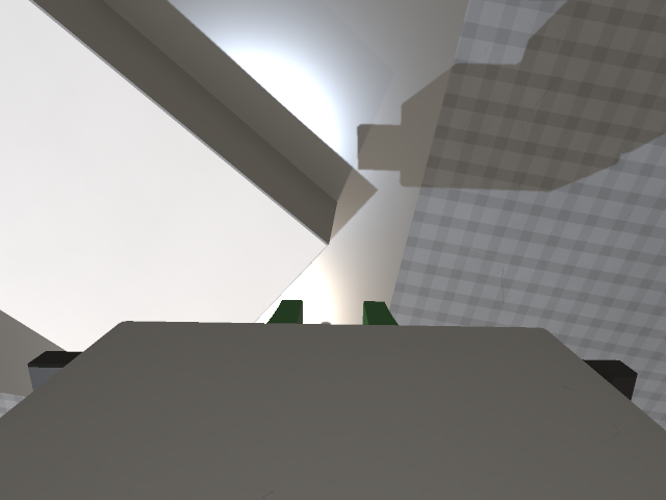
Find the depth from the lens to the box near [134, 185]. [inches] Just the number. 7.2
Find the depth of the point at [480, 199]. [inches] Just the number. 10.0
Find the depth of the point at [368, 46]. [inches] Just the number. 8.7
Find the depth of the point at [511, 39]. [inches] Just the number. 8.5
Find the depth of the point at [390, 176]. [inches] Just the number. 9.8
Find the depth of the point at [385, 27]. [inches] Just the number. 8.5
